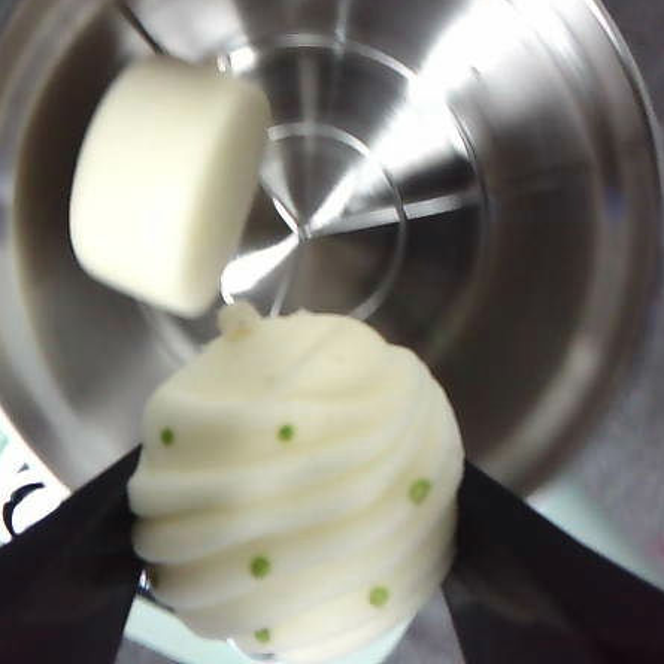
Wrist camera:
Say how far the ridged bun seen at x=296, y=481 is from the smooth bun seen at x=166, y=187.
about 86 mm
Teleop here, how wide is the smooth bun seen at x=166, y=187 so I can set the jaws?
about 44 mm
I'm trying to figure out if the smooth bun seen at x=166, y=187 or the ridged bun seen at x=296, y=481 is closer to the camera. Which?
the ridged bun
